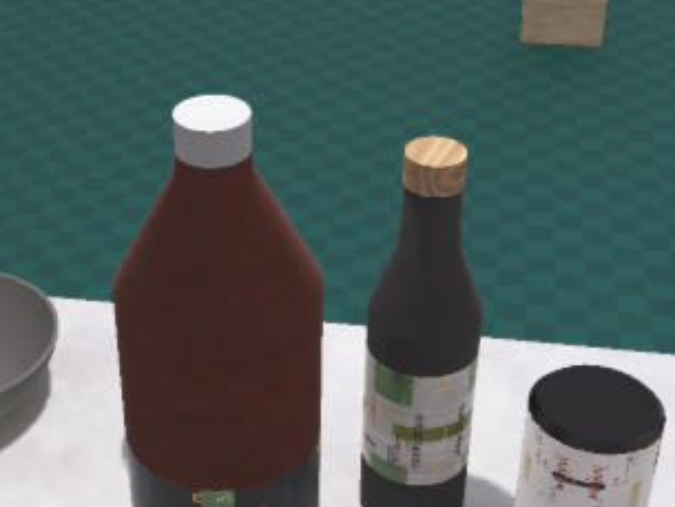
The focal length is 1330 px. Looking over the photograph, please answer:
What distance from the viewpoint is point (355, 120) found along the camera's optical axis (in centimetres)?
263.1

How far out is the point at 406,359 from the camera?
2.245ft

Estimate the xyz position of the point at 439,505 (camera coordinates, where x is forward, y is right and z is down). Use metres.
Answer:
(0.742, 0.056, 0.140)

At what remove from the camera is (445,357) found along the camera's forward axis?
0.683m

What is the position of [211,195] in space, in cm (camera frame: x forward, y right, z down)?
(50.9, -4.9, -2.2)

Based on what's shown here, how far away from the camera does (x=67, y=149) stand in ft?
8.258

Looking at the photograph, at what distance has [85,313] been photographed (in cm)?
92.1

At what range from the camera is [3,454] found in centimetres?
79.7

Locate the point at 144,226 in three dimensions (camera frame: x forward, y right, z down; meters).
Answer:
(0.532, -0.078, -0.011)

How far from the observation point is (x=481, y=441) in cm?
82.1

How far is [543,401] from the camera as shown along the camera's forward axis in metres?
0.664

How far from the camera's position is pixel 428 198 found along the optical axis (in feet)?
2.124
